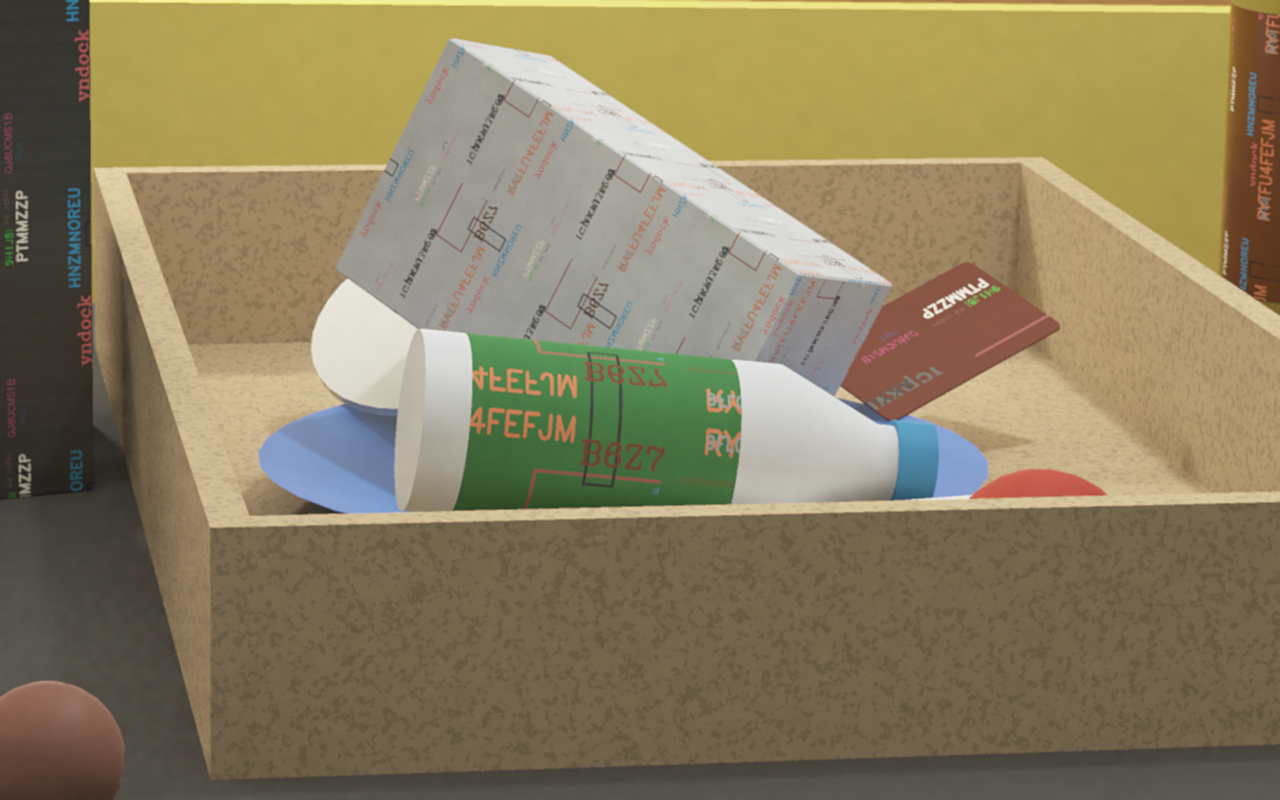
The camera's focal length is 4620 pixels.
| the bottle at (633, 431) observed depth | 1.5 m |
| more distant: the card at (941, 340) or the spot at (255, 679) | the card at (941, 340) |
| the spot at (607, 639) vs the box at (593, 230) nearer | the spot at (607, 639) |
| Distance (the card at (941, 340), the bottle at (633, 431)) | 0.3 m |
